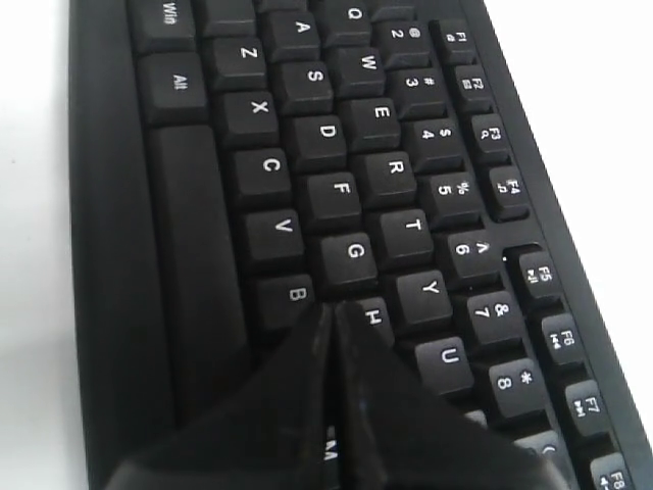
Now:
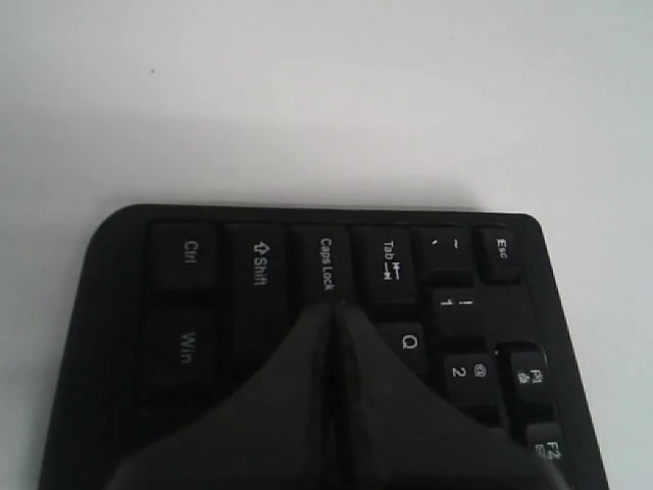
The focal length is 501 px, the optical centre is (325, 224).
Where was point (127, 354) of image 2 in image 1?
[121, 22]
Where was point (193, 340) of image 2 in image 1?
[173, 9]
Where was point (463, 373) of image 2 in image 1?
[401, 35]
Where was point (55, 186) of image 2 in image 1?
out of view
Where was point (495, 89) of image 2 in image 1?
out of view
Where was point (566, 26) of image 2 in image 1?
out of view
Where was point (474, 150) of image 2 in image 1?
out of view
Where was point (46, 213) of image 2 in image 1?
out of view
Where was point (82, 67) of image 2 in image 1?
out of view
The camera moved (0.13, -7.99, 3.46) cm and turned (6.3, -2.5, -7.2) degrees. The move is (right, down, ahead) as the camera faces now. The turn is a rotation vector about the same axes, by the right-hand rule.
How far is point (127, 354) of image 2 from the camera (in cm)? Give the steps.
Match in image 1: (121, 22)
Lens distortion: small
Without the rotation = (121, 22) rotated by (-6.3, 2.5, 7.2) degrees = (175, 65)
Disparity in y = 65 - 354 = -289 px
Pixels from centre = 65 - 224 = -159 px
Depth = (focal length · move down - pixels from centre · move ahead) / disparity = (501 · (-7.99) - (-159) · 3.46) / (-289) = (-4002.99 - (-550.14)) / (-289) = -3452.85 / (-289) = 11.9 cm
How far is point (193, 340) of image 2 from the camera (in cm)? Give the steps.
Match in image 1: (173, 9)
Lens distortion: small
Without the rotation = (173, 9) rotated by (-6.3, 2.5, 7.2) degrees = (225, 58)
Disparity in y = 58 - 340 = -282 px
Pixels from centre = 58 - 224 = -166 px
Depth = (focal length · move down - pixels from centre · move ahead) / disparity = (501 · (-7.99) - (-166) · 3.46) / (-282) = (-4002.99 - (-574.36)) / (-282) = -3428.63 / (-282) = 12.2 cm
